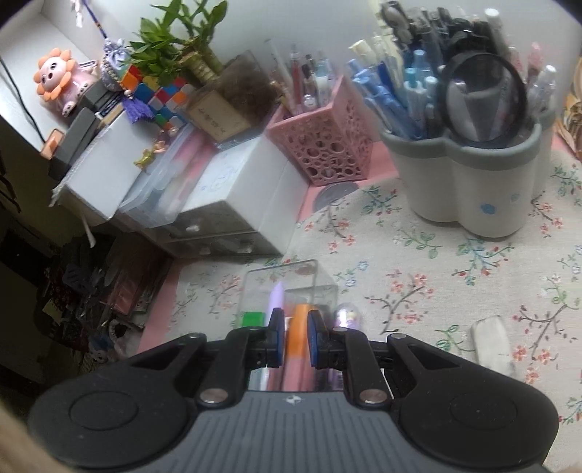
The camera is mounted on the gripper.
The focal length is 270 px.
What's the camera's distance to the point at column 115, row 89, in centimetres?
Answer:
23.5 centimetres or so.
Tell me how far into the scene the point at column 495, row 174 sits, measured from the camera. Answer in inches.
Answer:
Roughly 4.8 inches from the viewpoint.
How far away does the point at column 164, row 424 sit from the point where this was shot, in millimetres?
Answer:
Roughly 43 millimetres.
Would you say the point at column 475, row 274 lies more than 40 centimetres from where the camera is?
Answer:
no
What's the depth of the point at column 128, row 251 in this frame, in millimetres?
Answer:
572 millimetres, roughly.
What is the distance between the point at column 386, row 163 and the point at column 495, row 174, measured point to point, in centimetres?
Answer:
The distance is about 17.1 centimetres.
